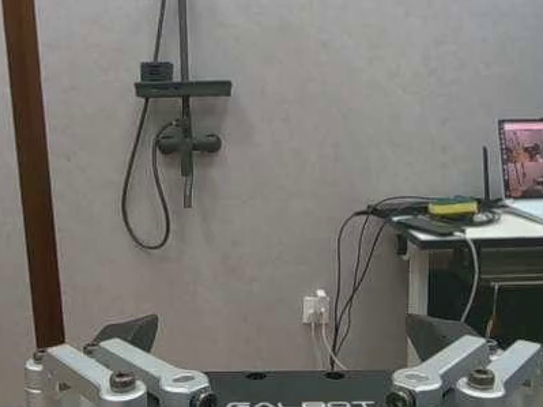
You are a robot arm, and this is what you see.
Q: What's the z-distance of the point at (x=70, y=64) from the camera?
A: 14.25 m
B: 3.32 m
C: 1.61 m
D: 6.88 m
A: C
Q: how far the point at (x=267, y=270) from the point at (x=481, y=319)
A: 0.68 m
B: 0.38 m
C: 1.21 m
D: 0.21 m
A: A
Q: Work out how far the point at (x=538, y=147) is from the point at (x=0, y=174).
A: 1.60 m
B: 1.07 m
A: A
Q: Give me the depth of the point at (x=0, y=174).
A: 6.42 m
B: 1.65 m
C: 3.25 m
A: B
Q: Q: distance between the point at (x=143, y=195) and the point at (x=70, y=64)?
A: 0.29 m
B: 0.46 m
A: B
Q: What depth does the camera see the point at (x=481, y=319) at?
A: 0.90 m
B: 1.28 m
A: B
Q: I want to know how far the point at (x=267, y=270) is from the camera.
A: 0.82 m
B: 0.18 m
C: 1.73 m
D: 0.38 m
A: C
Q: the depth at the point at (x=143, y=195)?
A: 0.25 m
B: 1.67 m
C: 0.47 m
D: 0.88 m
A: B
